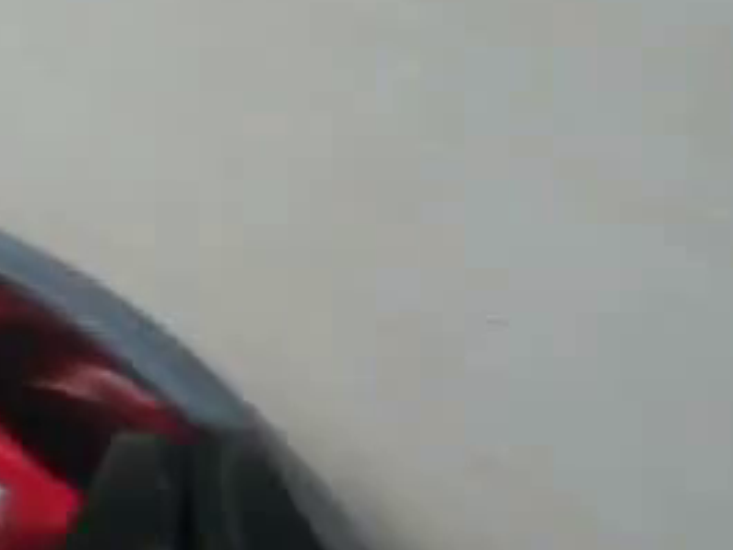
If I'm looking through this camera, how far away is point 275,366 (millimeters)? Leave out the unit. 233
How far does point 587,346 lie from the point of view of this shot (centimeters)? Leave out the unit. 24.2
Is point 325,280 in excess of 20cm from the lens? Yes
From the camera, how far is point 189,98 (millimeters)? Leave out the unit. 258
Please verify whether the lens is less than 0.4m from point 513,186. Yes
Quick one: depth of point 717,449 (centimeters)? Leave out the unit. 23.5
